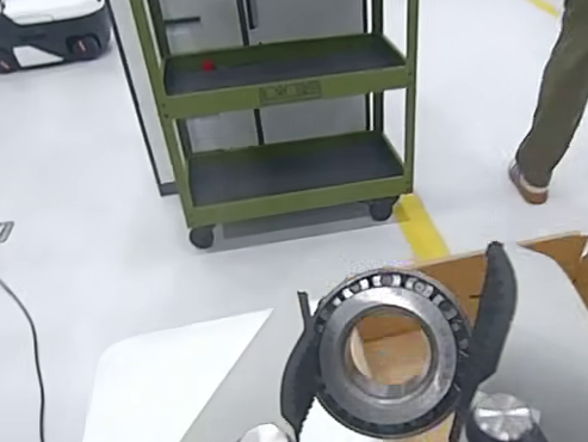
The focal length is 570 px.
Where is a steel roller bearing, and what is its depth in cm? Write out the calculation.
Location: (385, 411)
Opposite edges: (392, 270), (392, 437)
Size in pixels = 437 − 270 = 167 px
Physical size ≈ 3.5 cm
Distance = focal length × physical size ÷ size in pixels = 570 × 3.5 ÷ 167 = 11.9 cm
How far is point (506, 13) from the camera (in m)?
3.018
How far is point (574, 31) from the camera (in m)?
1.354
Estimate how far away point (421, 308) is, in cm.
11.8
